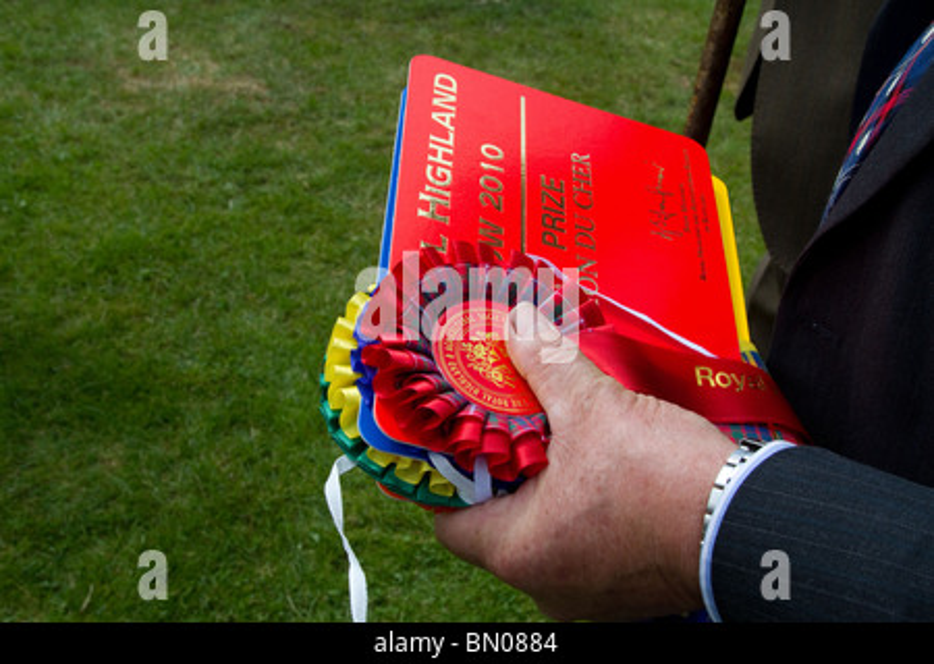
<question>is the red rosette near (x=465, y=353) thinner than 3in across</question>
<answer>Nope.</answer>
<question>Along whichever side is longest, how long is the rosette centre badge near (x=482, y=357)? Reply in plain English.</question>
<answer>Roughly 2.4in at its longest.</answer>
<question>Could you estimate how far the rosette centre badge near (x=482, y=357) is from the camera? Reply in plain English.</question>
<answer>Depth: 23.0in.</answer>
